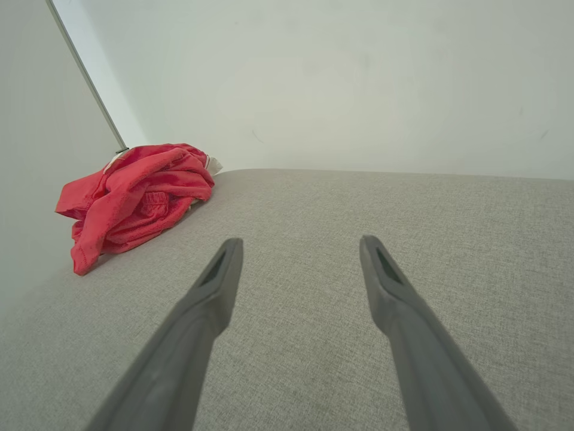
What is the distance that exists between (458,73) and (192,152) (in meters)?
0.461

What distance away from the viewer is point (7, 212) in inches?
33.61

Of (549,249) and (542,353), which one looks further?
(549,249)

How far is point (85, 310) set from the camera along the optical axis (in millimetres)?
314

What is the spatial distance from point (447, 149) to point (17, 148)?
3.604 feet

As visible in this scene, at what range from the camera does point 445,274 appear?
0.653 feet

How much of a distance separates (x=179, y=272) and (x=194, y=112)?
2.239 feet

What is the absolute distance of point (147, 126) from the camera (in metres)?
1.060

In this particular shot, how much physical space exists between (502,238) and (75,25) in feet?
4.017

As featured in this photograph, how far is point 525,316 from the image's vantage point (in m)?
0.154

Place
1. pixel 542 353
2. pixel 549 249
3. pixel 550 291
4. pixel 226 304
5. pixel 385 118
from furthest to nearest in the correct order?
pixel 385 118 → pixel 549 249 → pixel 550 291 → pixel 542 353 → pixel 226 304

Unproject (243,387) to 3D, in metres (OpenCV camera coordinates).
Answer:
(-0.028, 0.109, 0.179)

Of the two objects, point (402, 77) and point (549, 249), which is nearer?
point (549, 249)

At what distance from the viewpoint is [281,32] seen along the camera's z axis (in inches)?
23.57

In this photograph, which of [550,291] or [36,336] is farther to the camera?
[36,336]

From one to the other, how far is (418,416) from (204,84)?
2.845 feet

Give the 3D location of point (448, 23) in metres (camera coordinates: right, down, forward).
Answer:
(0.238, -0.285, 0.425)

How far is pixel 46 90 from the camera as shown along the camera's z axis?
900 millimetres

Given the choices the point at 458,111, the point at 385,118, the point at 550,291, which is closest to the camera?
the point at 550,291

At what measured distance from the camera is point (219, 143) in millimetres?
875

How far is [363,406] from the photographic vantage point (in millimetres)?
145

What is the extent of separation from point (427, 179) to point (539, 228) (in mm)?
143

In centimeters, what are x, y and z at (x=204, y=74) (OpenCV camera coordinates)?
(-20.5, -35.4, 77.9)
